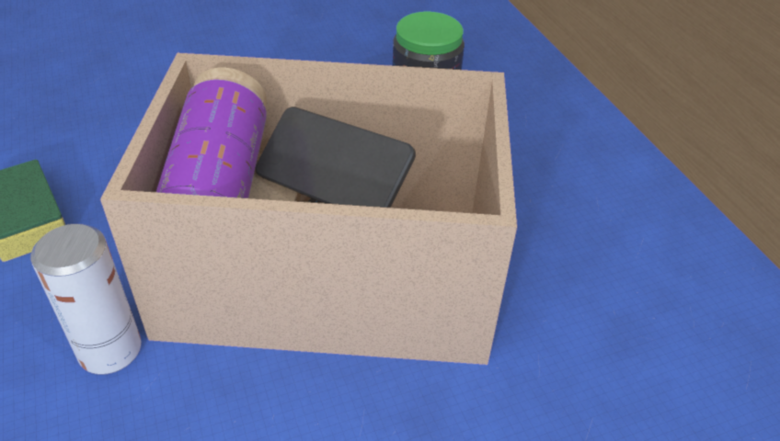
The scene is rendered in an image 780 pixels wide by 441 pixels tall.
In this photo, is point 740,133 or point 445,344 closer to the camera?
point 445,344

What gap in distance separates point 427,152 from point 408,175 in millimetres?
36

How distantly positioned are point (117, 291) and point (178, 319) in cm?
6.4

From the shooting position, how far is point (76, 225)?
0.55 metres

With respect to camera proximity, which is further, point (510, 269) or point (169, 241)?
point (510, 269)

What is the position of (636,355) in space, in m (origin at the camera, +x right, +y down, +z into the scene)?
(0.220, 0.120, 0.643)

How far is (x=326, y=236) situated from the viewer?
0.53 metres

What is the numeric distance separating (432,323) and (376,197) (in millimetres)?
117

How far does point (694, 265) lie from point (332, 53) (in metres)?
0.54

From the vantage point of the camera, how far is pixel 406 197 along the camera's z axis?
755 millimetres

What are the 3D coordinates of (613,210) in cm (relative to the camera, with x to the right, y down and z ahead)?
(24.0, -1.0, 77.7)

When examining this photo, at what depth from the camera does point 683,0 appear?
10.172 ft

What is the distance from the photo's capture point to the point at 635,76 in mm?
2659

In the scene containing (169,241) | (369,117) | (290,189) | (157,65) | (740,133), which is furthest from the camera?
(740,133)

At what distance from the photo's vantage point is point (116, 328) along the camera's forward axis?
1.910ft

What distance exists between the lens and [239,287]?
0.58 m

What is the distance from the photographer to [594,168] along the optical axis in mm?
828
